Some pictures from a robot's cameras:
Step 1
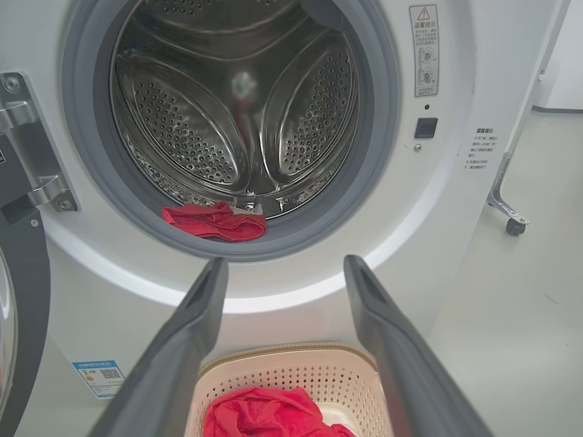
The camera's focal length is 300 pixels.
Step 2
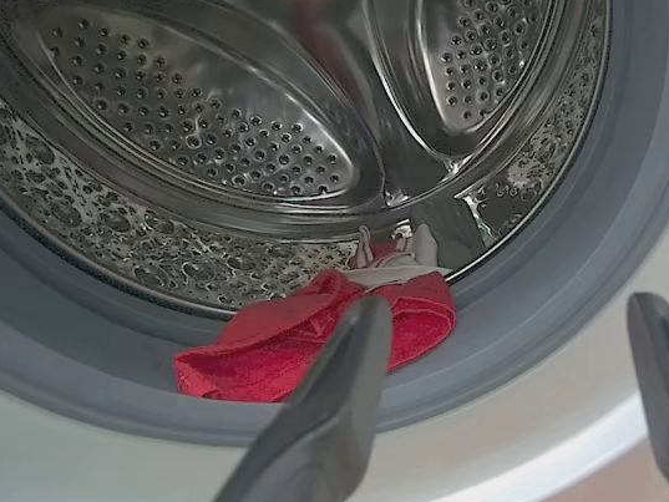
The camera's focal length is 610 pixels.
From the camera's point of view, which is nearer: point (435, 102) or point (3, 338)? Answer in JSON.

{"answer": "point (3, 338)"}

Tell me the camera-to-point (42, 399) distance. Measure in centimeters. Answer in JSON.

{"answer_cm": 27.1}

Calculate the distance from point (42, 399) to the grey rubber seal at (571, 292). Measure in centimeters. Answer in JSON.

{"answer_cm": 22.1}

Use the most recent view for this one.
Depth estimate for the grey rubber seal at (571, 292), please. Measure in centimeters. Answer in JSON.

{"answer_cm": 26.5}

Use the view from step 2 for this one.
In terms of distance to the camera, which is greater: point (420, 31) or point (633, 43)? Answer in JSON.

{"answer": "point (420, 31)"}

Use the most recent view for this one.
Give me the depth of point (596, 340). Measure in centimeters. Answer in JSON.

{"answer_cm": 27.7}

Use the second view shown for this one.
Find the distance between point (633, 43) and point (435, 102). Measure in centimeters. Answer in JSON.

{"answer_cm": 35.6}

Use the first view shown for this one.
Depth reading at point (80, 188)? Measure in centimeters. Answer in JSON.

{"answer_cm": 30.2}

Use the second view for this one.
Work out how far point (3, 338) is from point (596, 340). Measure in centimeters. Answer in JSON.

{"answer_cm": 24.5}

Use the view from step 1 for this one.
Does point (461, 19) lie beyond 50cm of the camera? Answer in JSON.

{"answer": false}

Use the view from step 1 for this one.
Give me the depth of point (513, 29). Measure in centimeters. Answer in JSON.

{"answer_cm": 26.6}

